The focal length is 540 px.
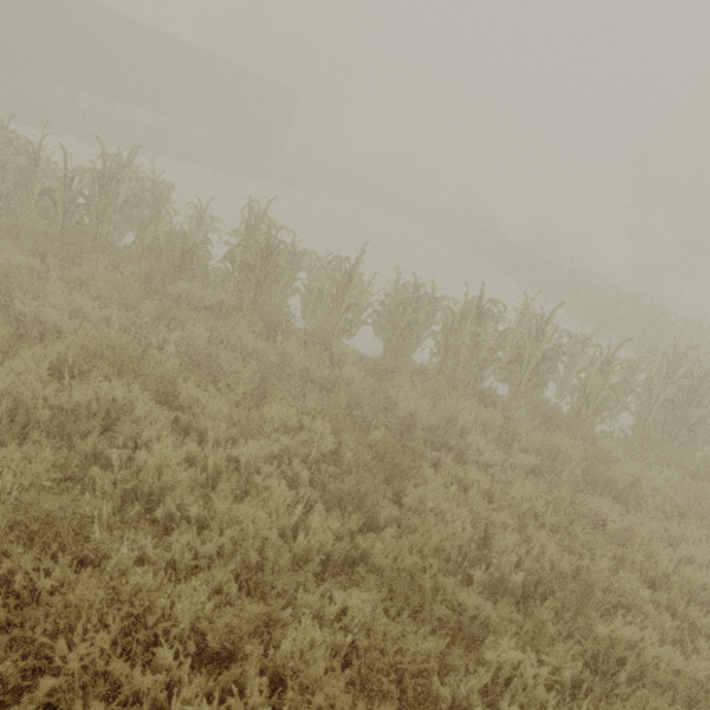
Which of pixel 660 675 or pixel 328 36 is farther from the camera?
pixel 328 36

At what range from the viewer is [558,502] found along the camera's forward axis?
18.9 feet

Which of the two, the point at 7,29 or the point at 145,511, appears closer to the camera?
the point at 145,511

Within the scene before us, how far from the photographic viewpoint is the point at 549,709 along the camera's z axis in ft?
10.4

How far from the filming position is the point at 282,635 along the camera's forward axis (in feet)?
11.4

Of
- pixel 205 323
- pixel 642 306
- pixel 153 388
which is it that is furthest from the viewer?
pixel 642 306

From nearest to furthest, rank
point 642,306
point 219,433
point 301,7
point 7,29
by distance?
point 219,433 < point 642,306 < point 7,29 < point 301,7

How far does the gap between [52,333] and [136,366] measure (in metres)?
1.01

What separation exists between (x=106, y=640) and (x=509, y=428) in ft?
21.0

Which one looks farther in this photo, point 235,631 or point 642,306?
point 642,306

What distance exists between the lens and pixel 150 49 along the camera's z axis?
27.3m

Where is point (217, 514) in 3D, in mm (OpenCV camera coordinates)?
(-1077, 1260, 4267)

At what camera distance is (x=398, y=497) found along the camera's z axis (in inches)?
228

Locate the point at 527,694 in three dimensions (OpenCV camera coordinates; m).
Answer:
(1.18, 2.31, 3.60)

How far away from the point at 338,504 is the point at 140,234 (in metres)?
6.52

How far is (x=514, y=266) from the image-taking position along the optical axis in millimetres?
25981

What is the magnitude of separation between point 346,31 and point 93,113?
103 ft

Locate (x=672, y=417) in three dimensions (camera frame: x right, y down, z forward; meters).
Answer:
(6.01, 1.18, 9.93)

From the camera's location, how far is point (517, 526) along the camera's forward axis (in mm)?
5727

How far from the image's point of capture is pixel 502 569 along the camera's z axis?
471 cm
